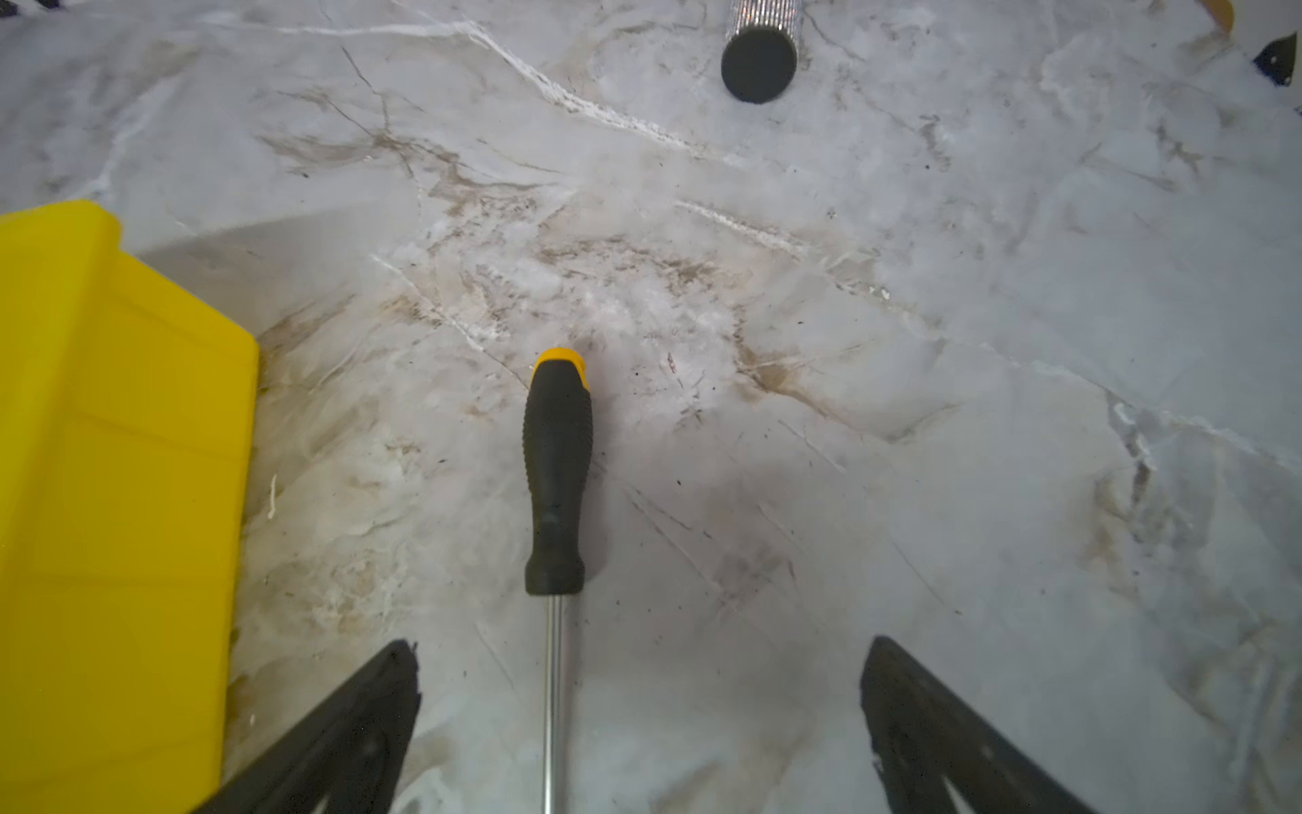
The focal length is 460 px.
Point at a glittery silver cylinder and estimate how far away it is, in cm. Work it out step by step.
Location: (761, 46)
Endpoints: (725, 42), (797, 55)
Span in the image = sqrt((797 - 725)**2 + (55 - 42)**2) = 73 px
Real span ~ 3.6 cm
Depth = focal length * real span / span in the image = 460 * 3.6 / 73 = 22.7 cm
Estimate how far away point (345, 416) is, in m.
0.20
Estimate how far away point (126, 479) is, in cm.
14.8
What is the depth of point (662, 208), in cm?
22.9
